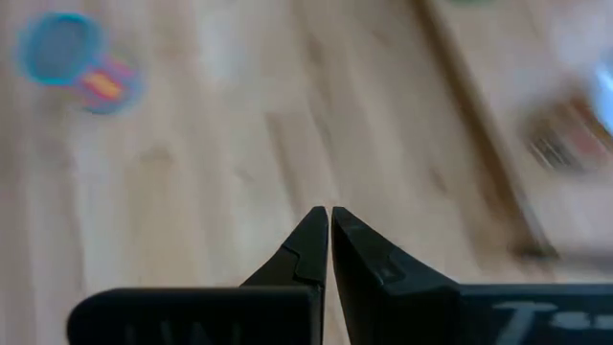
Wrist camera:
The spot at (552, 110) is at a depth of 0.192 meters.
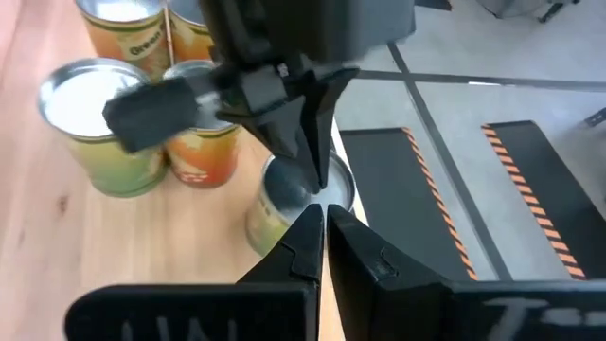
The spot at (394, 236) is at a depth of 1.313 meters.
